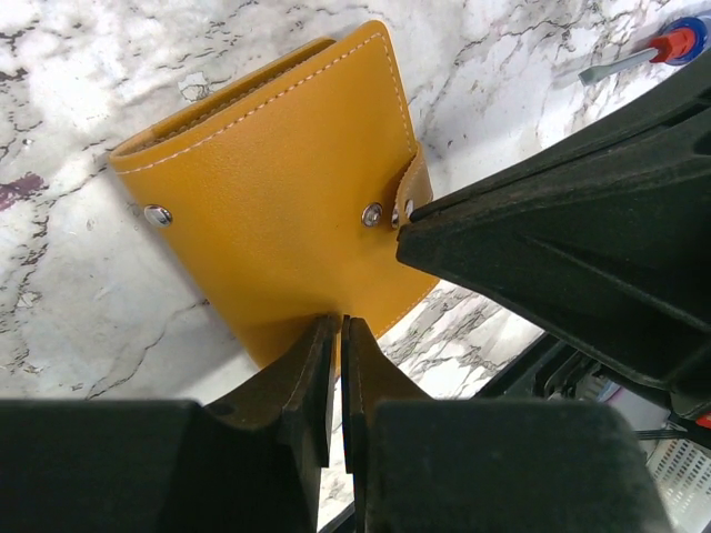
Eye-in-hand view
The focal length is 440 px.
Estimate the distance between the camera and the surface at (652, 119). No need to be exact. Say it as you would aloud.

ten centimetres

How far back from the lens is the surface at (562, 237)? No need to be exact. Say it as you would aloud.

eleven centimetres

Please compute the straight-line distance between the surface at (658, 129) and the surface at (642, 51). No need to be exact. Say it as you would aloud.

seventeen centimetres

Find how much deeper the surface at (642, 51) is than the surface at (351, 82) in this image. No need to be exact. Say it as you would aloud.

ten centimetres

